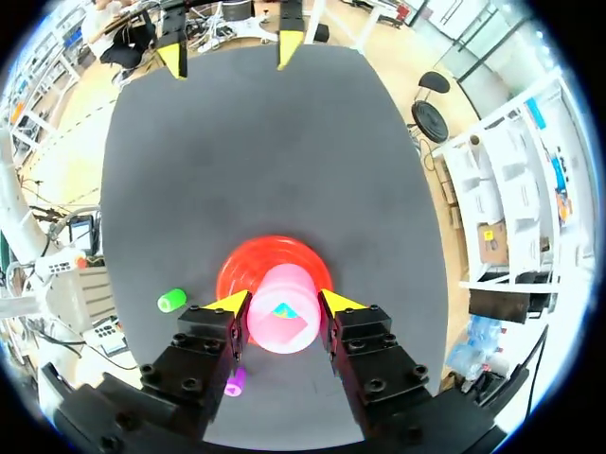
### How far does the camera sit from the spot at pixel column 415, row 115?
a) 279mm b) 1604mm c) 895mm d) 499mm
c) 895mm

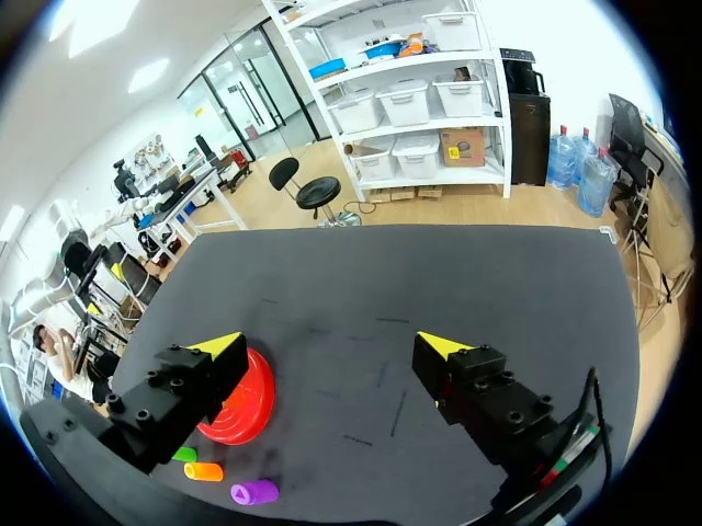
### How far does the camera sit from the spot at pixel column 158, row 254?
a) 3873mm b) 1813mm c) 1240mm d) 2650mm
d) 2650mm

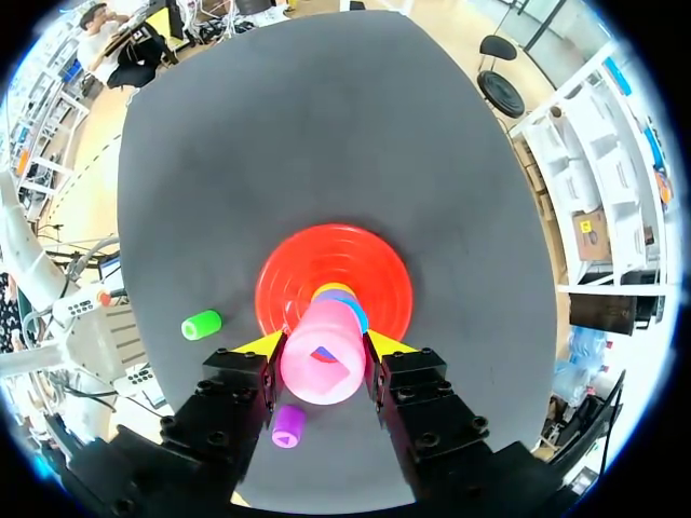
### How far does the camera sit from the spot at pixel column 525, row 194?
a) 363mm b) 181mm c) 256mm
c) 256mm

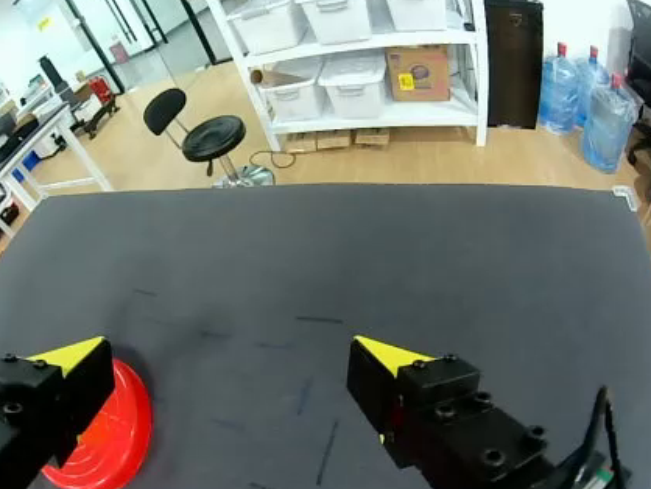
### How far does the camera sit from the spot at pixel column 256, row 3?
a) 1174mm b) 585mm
a) 1174mm

